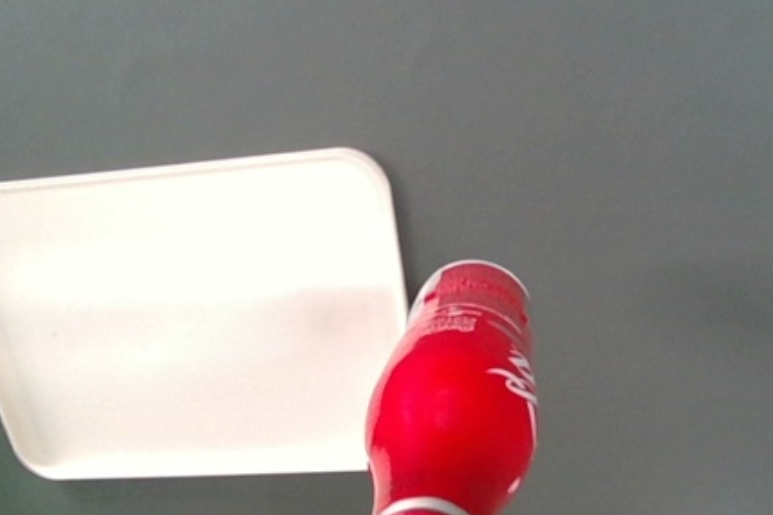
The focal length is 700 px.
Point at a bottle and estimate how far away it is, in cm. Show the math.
Pixel: (454, 400)
Edges: (369, 456), (526, 468)
Size in pixels = √((526 - 369)² + (468 - 456)²) = 157 px
Real size ≈ 4.4 cm
Depth = focal length × real size / size in pixels = 700 × 4.4 / 157 = 19.6 cm
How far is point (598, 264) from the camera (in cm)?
51.2
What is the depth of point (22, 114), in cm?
51.0
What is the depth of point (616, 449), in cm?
56.9
